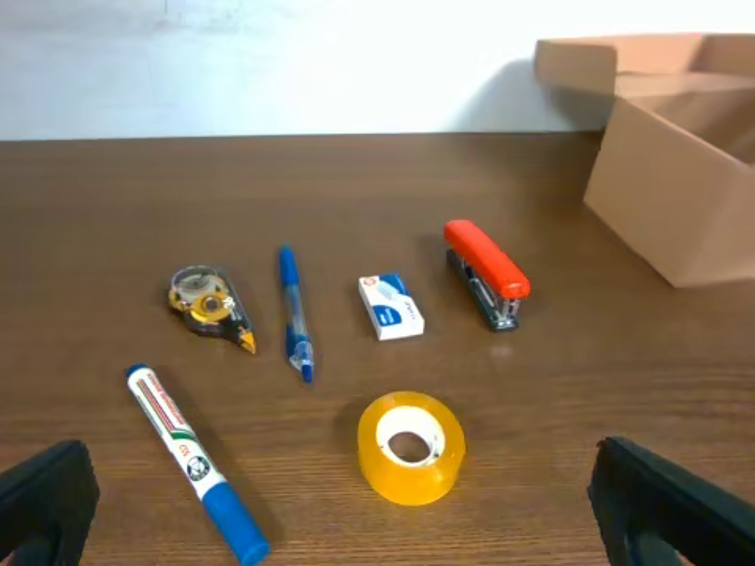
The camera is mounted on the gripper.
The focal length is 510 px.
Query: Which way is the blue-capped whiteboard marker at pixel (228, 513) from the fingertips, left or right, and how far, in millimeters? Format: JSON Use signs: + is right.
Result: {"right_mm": -55}
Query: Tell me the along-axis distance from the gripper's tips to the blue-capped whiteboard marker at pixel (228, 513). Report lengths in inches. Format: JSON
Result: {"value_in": 3.6}
